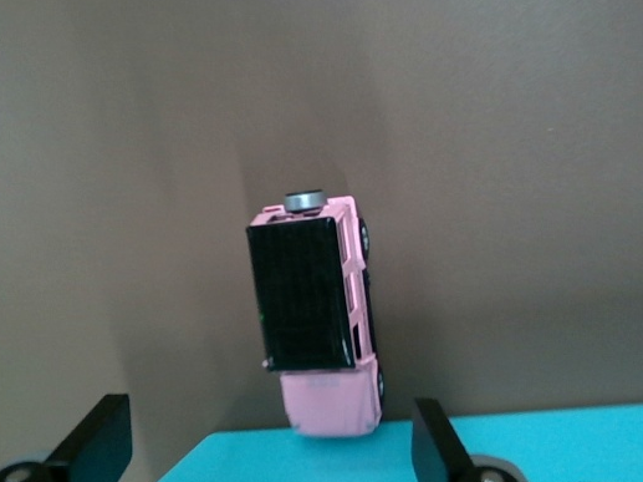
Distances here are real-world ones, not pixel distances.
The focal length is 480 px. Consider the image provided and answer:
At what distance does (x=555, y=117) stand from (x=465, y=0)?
71mm

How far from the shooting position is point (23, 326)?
0.32m

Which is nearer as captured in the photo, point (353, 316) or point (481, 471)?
point (481, 471)

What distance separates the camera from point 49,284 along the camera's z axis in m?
0.31

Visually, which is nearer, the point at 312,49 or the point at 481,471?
the point at 481,471

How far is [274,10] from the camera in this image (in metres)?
0.25

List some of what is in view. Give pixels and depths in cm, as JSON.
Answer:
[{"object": "pink jeep toy", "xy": [315, 319], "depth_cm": 21.8}]

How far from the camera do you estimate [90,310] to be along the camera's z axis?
304 millimetres

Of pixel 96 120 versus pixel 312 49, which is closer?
pixel 312 49

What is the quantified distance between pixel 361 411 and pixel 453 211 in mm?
110

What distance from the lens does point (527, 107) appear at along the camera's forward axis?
23.4cm

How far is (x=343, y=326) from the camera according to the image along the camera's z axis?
21.5cm

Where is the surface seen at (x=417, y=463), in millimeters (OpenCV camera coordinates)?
(28, 65, 143)

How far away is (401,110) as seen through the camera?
246mm

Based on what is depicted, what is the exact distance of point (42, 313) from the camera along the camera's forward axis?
31.2 centimetres

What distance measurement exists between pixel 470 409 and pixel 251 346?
12.7 cm

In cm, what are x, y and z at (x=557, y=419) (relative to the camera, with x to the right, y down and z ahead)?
(11.5, 8.7, 23.9)

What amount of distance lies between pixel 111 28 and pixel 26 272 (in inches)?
6.52
